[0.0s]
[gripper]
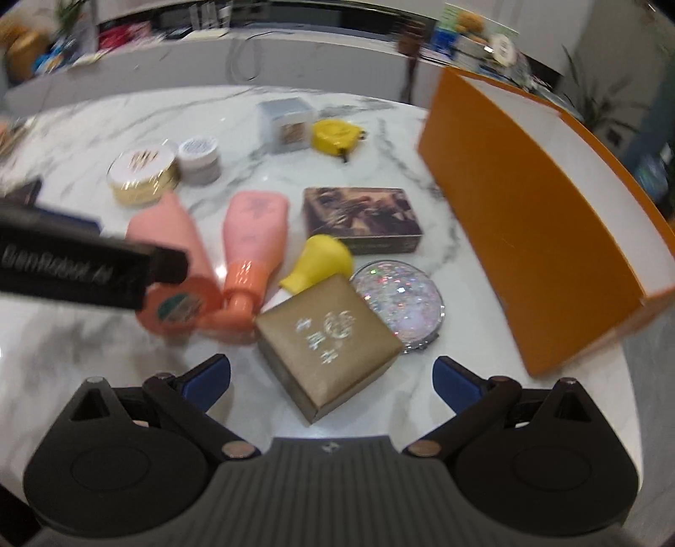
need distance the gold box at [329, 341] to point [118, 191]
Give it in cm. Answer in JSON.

{"estimate_cm": 23.9}

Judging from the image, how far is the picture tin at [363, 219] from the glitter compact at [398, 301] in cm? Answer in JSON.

{"estimate_cm": 6.9}

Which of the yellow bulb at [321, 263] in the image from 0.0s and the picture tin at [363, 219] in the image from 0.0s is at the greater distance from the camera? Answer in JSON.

{"estimate": "picture tin"}

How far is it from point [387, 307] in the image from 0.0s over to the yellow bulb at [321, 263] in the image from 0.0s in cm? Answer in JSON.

{"estimate_cm": 5.3}

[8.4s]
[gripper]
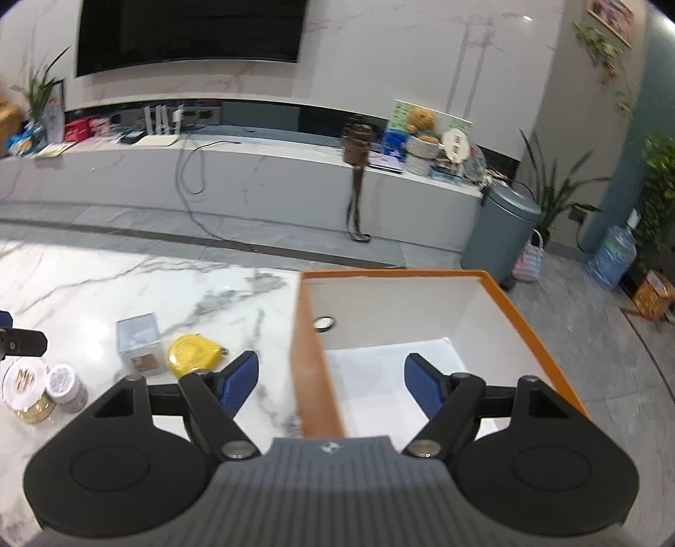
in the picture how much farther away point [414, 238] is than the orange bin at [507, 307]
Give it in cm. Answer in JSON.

{"estimate_cm": 108.9}

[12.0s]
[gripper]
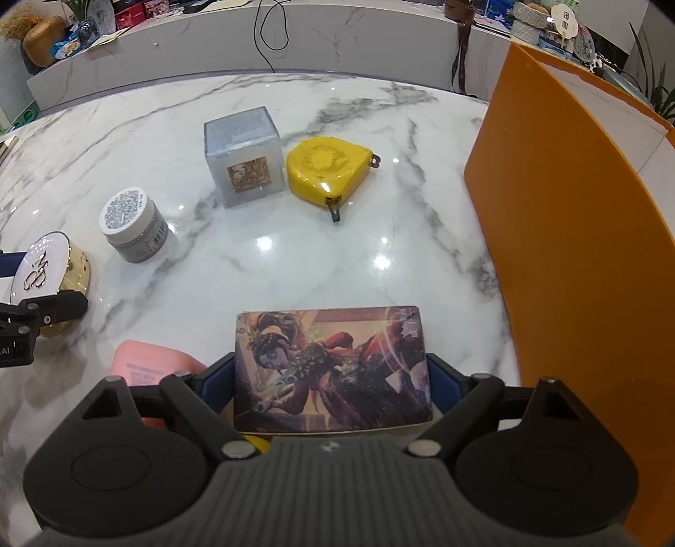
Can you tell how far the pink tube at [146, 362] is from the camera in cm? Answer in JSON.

{"estimate_cm": 11.3}

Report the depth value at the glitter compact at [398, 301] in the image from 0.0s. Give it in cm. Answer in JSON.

{"estimate_cm": 21.0}

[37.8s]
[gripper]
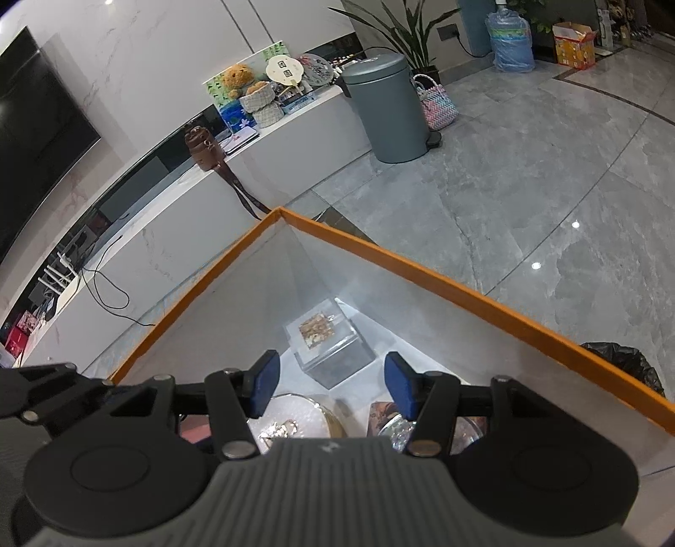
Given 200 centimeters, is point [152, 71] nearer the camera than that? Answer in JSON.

{"estimate": true}

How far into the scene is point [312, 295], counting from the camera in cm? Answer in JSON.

{"estimate_cm": 27.0}

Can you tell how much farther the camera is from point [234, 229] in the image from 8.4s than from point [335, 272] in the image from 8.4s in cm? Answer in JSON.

{"estimate_cm": 98.9}

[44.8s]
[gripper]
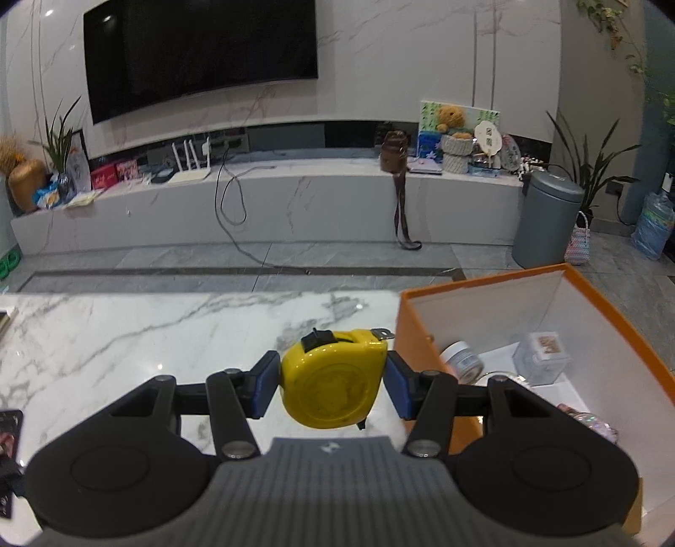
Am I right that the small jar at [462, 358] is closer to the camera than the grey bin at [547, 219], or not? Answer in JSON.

{"estimate": true}

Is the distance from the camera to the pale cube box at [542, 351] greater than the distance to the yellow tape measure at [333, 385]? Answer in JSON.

{"estimate": true}

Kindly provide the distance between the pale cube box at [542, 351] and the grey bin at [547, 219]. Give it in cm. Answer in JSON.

{"estimate_cm": 100.7}

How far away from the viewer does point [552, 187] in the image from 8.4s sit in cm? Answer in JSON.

{"estimate_cm": 127.9}

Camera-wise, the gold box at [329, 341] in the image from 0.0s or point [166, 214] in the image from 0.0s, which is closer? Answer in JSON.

{"estimate": "gold box at [329, 341] in the image from 0.0s"}

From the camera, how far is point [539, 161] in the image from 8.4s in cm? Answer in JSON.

{"estimate_cm": 128.6}

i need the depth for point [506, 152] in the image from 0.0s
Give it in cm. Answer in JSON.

{"estimate_cm": 20.4}

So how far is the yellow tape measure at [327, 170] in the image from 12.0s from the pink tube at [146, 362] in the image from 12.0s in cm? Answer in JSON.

{"estimate_cm": 14.9}

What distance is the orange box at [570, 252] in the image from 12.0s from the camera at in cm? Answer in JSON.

{"estimate_cm": 11.0}

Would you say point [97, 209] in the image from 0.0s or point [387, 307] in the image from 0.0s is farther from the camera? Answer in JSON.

{"estimate": "point [97, 209] in the image from 0.0s"}

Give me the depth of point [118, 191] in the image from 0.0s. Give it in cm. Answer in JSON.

{"estimate_cm": 23.2}

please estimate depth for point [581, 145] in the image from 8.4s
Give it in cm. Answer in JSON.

{"estimate_cm": 124.1}

